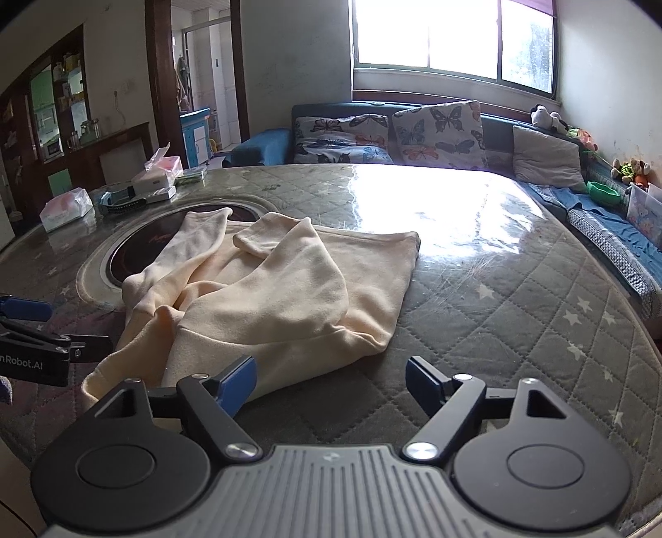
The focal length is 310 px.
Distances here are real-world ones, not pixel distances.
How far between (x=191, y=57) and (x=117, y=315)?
4727mm

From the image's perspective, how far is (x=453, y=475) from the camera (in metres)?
0.05

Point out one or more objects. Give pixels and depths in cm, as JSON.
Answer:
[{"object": "table", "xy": [517, 331], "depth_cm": 24.4}]

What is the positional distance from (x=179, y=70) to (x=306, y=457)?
4504 millimetres

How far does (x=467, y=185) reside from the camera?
554 mm

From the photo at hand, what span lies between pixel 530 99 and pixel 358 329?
3305mm

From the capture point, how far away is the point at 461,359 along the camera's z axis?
0.741ft

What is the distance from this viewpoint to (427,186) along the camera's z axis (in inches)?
21.34

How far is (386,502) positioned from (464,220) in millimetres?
448

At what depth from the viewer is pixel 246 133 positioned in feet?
7.08

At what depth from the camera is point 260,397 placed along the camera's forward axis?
20.0 centimetres

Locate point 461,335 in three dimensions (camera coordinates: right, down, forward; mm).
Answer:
(111, 41, 246)

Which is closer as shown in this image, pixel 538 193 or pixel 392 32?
pixel 538 193

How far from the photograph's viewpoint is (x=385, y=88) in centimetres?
235.0

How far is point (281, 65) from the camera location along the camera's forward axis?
1.82 meters

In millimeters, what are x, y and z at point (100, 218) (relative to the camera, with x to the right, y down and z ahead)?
(-500, -148, 518)

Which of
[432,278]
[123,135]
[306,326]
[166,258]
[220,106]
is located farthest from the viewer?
[220,106]

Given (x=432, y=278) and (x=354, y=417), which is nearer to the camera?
(x=354, y=417)
